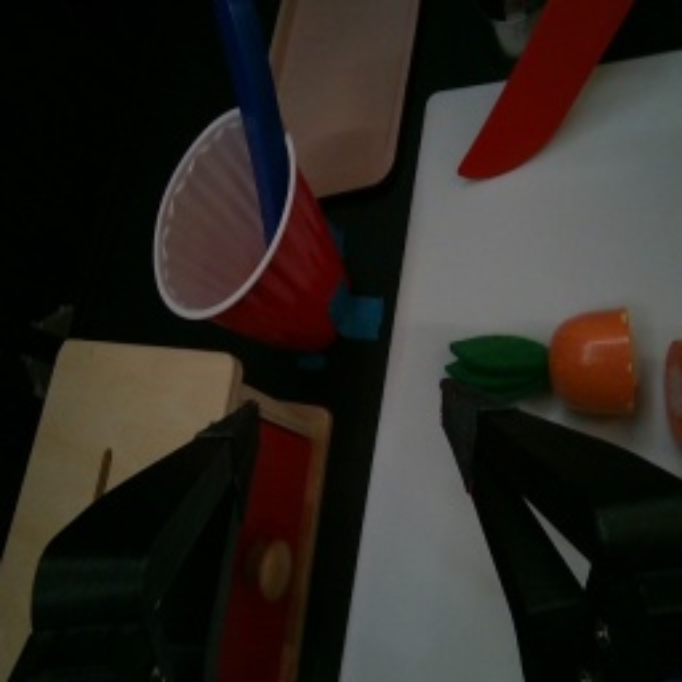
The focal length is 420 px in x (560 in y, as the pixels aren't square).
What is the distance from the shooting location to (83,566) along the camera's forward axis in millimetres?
69

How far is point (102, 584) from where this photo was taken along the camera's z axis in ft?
0.224

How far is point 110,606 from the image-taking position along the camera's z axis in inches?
2.68

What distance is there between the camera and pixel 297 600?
221mm

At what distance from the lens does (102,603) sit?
68 millimetres

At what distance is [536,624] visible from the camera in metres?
0.100
